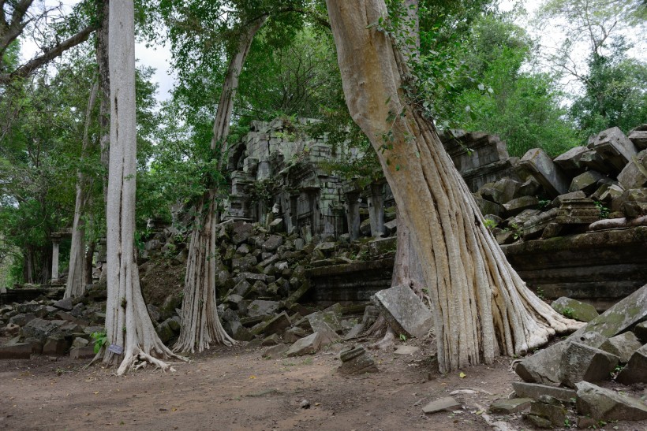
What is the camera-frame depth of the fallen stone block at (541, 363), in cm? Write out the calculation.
Opposite edges: (516, 373), (567, 342)
Real size across the view ≈ 38.8 cm
Apparent size = √((567 − 516)² + (373 − 342)²) = 60 px
Focal length ≈ 480 px
Distance from the camera = focal length × real size ÷ apparent size = 480 × 38.8 ÷ 60 = 310.4 cm
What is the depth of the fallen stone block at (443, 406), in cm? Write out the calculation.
Opposite edges: (422, 409), (459, 403)
Real size across the view ≈ 24.8 cm
Apparent size = √((459 − 422)² + (409 − 403)²) = 37 px
Distance from the camera = focal length × real size ÷ apparent size = 480 × 24.8 ÷ 37 = 321.7 cm
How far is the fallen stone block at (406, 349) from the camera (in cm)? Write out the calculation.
Opposite edges: (395, 349), (418, 350)
Real size across the view ≈ 24.8 cm
Apparent size = √((418 − 395)² + (350 − 349)²) = 23 px
Distance from the camera = focal length × real size ÷ apparent size = 480 × 24.8 ÷ 23 = 517.6 cm
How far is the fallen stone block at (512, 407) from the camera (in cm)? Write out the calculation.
Opposite edges: (489, 407), (530, 405)
Real size across the view ≈ 24.5 cm
Apparent size = √((530 − 489)² + (407 − 405)²) = 41 px
Distance from the camera = focal length × real size ÷ apparent size = 480 × 24.5 ÷ 41 = 286.8 cm
